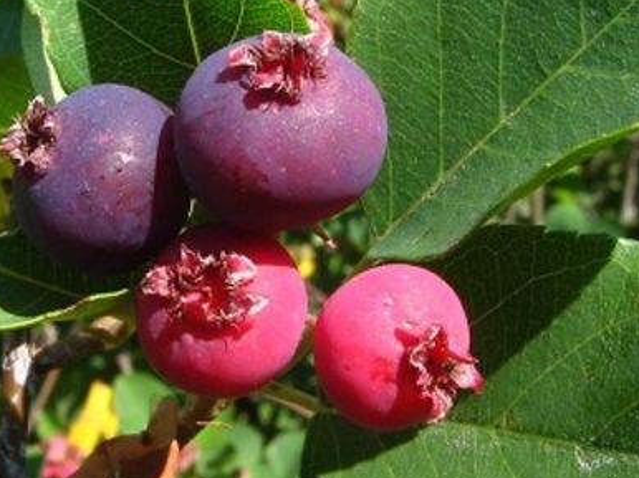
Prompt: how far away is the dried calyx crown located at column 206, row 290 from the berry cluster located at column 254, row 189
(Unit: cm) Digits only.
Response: 0.7

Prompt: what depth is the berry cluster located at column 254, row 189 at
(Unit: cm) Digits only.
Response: 10.9

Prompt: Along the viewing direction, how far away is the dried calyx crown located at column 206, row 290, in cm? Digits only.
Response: 11.1

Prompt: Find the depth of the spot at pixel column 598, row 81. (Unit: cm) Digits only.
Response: 11.6

